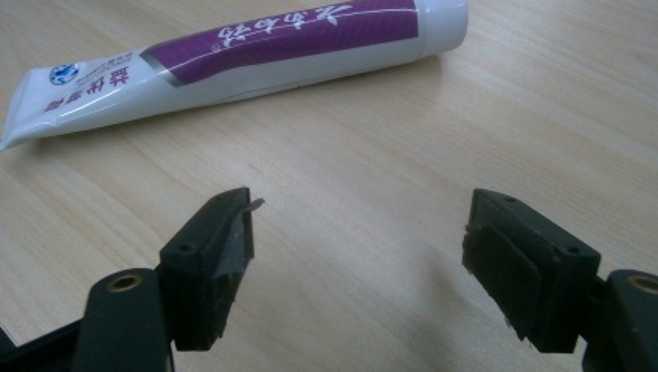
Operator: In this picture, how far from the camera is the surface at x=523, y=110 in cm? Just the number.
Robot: 15.4
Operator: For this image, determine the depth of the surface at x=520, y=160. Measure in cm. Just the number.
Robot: 14.2
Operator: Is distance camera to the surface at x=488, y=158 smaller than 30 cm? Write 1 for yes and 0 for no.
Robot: 1
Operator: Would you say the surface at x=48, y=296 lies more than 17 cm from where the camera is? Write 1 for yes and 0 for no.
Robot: 0
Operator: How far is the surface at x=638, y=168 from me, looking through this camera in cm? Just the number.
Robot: 13.9
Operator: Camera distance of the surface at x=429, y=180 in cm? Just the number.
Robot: 13.9
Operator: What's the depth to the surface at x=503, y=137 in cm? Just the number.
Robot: 14.8
